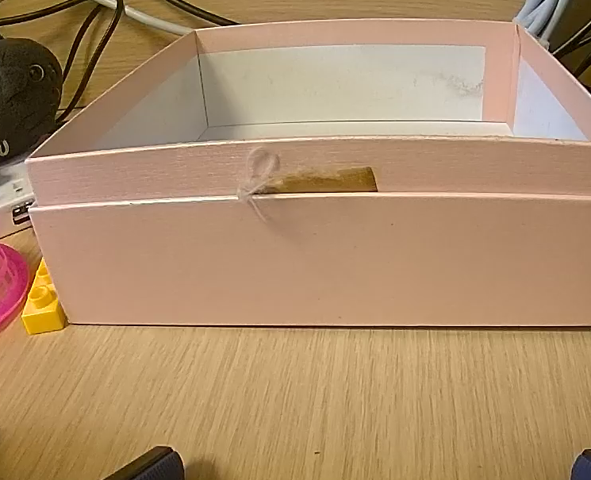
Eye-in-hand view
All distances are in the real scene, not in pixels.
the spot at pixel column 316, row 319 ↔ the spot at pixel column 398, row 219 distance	49 mm
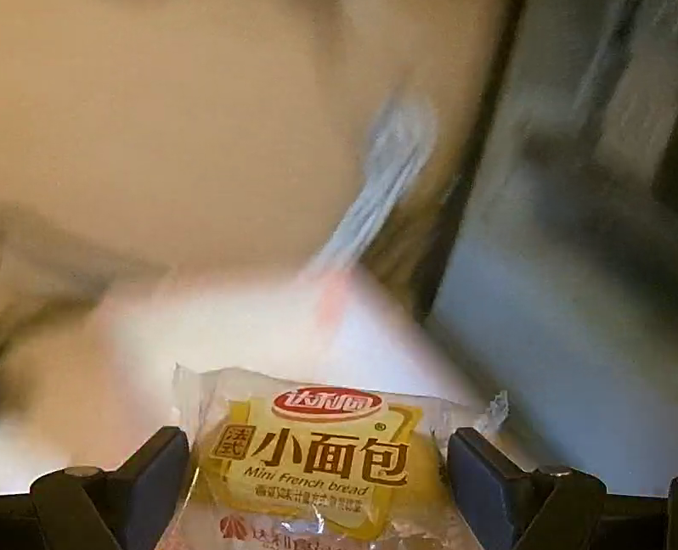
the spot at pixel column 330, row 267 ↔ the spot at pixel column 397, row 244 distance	93 mm
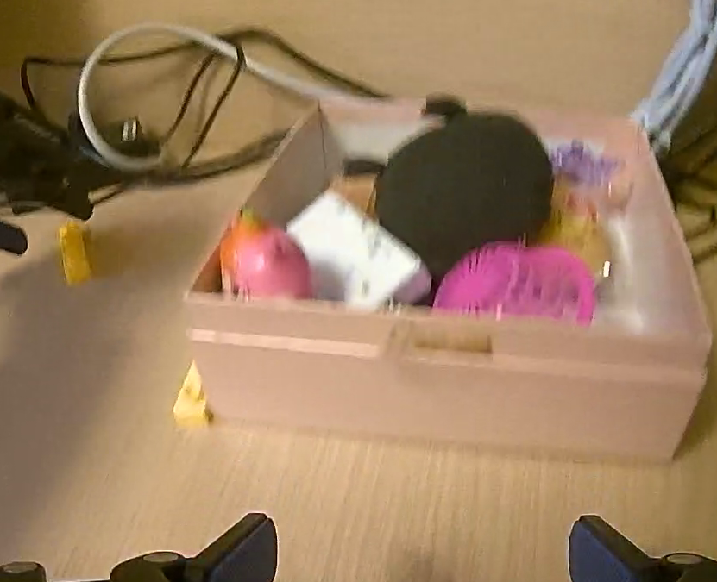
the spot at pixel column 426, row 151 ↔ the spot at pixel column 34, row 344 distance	235 mm
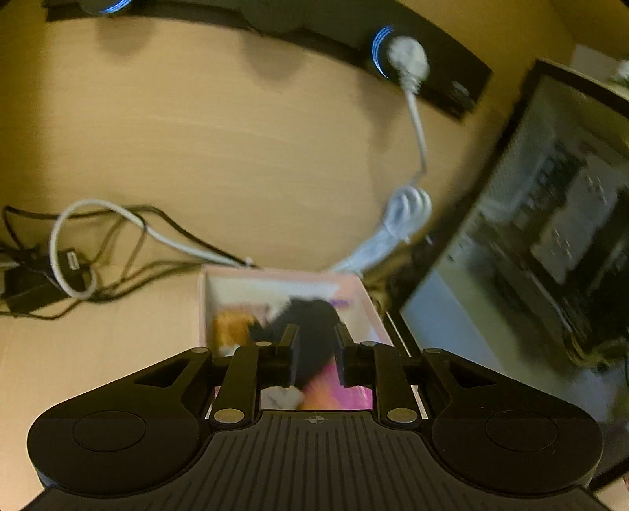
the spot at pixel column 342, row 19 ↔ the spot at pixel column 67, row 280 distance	393 mm
